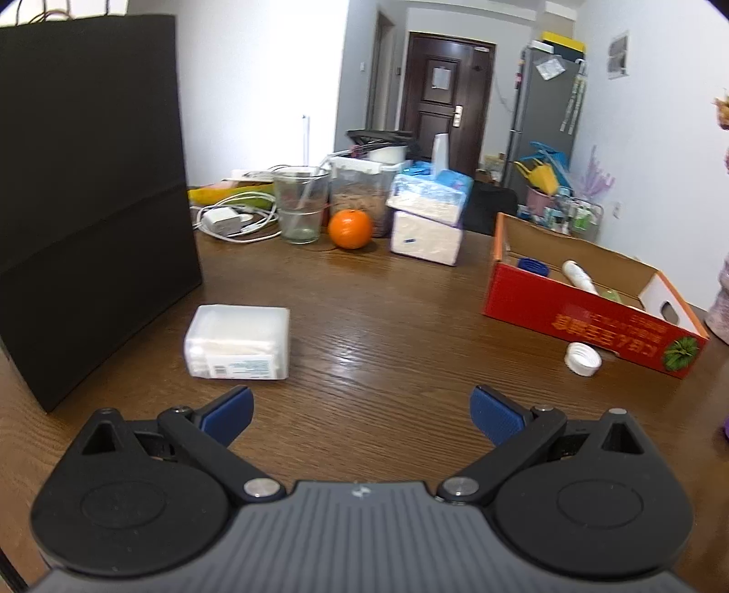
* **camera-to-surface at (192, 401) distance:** 242 millimetres
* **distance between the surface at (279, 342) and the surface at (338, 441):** 89 millimetres
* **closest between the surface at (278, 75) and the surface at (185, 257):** the surface at (185, 257)
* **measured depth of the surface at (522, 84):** 2219 millimetres
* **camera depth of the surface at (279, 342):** 262 millimetres
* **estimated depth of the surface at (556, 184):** 2169 millimetres
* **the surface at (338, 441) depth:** 231 millimetres
